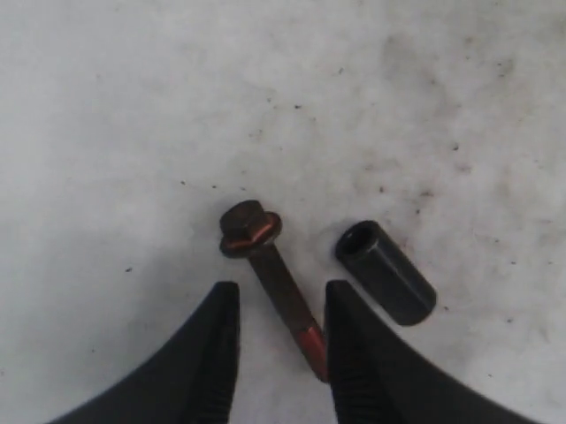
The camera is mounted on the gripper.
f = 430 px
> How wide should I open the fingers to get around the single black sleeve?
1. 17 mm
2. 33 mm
1. 17 mm
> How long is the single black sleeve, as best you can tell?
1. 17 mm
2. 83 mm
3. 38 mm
3. 38 mm
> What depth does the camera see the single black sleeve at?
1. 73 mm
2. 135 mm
2. 135 mm
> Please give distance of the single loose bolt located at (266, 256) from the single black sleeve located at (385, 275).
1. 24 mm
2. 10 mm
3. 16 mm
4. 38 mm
4. 38 mm
